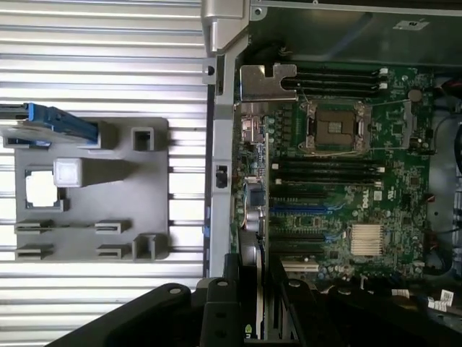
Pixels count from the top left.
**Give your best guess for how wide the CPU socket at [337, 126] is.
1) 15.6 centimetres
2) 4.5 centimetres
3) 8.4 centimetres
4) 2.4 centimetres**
3

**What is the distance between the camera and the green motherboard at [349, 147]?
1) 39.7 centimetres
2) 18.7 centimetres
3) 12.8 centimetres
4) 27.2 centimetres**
1

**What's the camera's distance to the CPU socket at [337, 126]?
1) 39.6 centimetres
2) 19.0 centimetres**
1

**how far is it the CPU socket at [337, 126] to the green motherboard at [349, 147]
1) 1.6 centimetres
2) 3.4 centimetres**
2

